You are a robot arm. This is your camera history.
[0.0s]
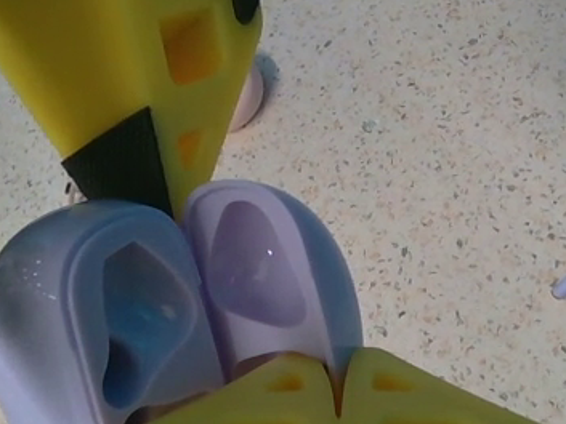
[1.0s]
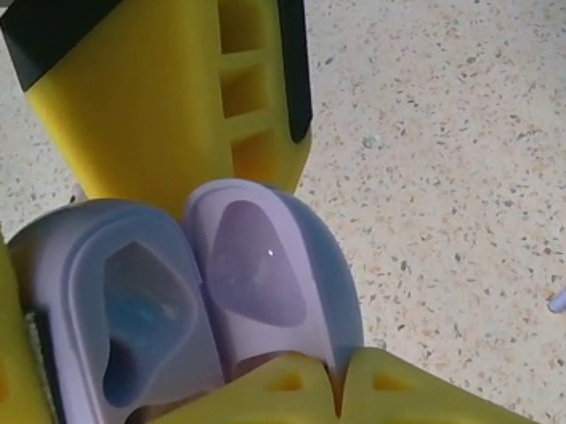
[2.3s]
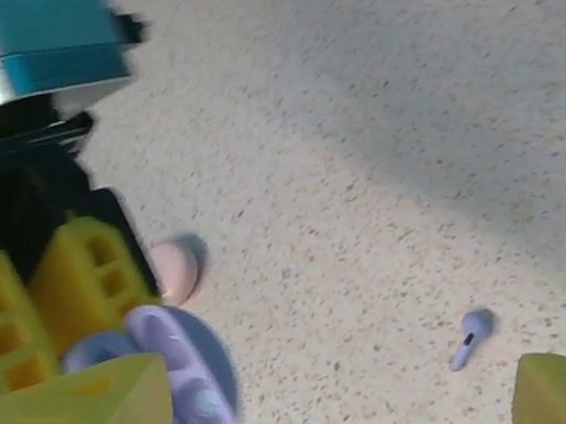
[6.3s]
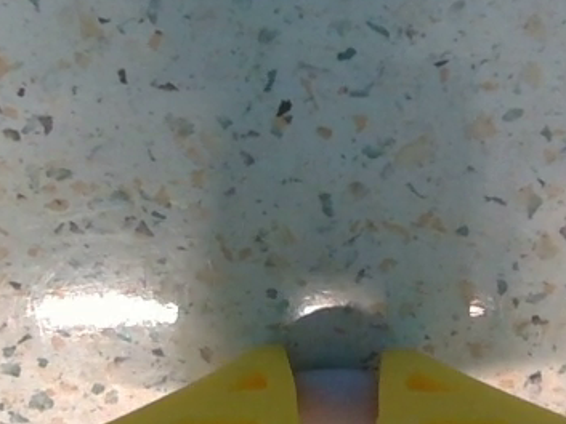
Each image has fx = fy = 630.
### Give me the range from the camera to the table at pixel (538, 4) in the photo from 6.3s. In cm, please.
7.3

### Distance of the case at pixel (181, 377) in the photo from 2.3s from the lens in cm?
18.9

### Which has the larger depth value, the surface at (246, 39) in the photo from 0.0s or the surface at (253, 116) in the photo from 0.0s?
surface at (253, 116) in the photo from 0.0s

